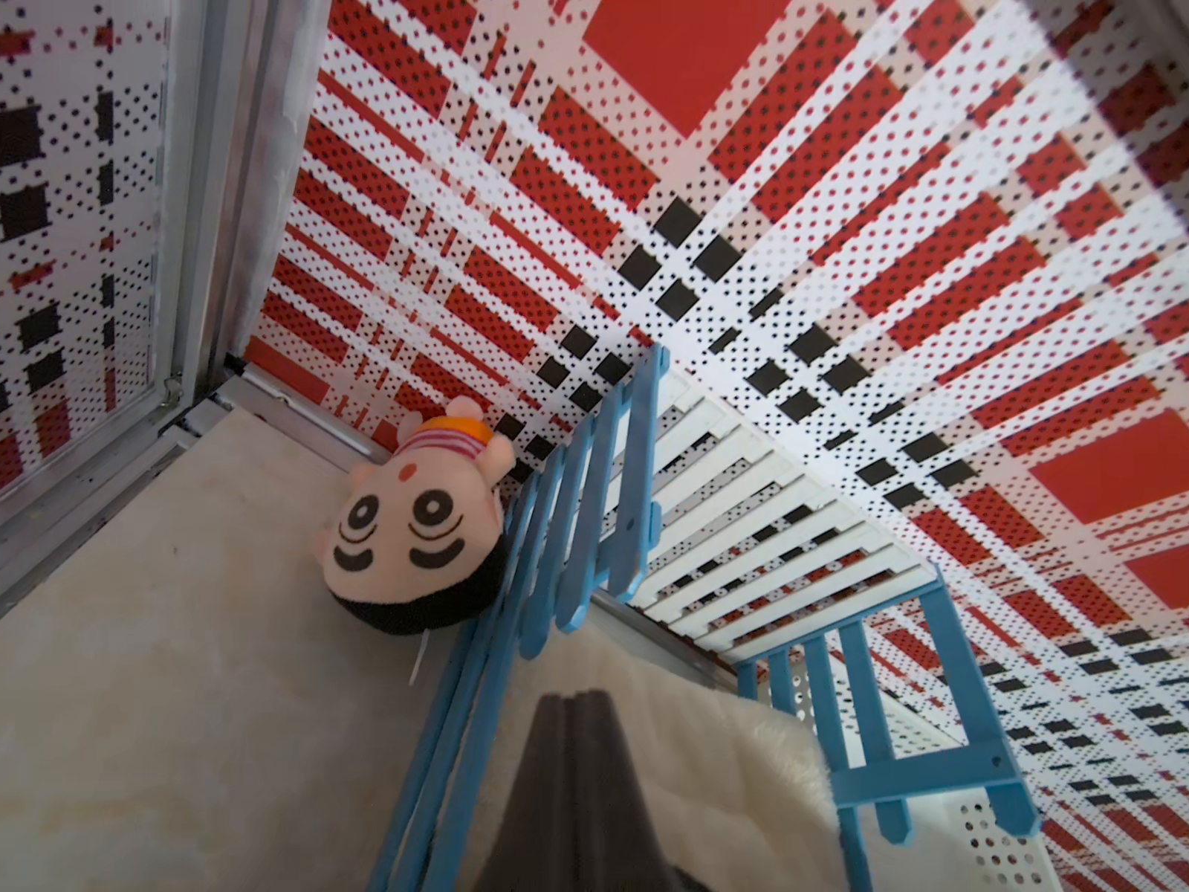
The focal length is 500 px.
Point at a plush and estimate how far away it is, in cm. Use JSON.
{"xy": [410, 552], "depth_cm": 28.4}
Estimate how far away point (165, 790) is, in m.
0.242
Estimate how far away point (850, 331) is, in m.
0.302
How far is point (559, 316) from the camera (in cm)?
34.2
